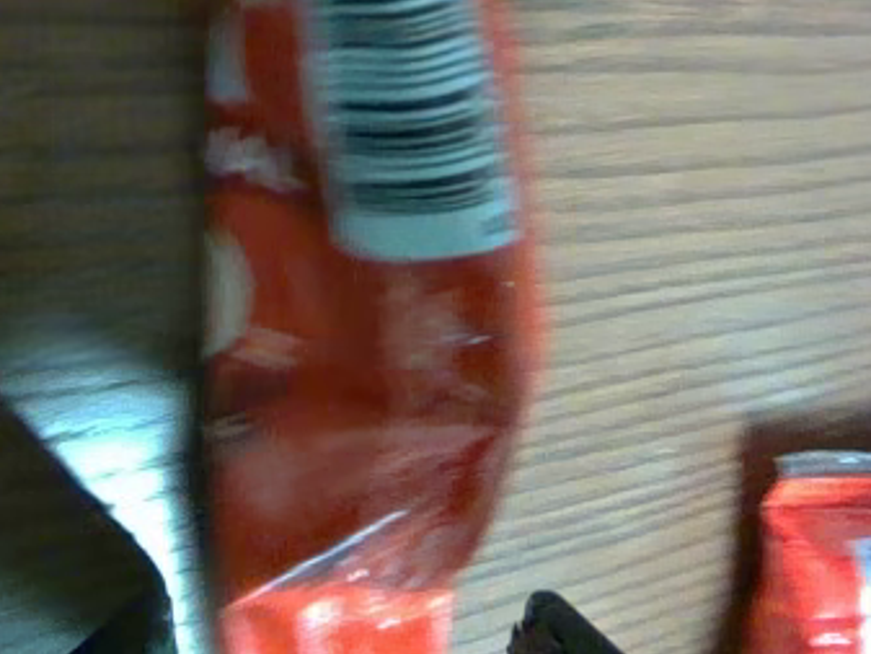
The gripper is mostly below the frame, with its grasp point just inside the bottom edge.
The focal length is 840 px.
(1) How far do I shift left or right to line up with the slim red sachet at (370,272)? Roughly is fine.
Solution: 4mm to the right
(2) Self-check: in my camera frame, up or down to aim at the slim red sachet at (370,272)?
Solution: up
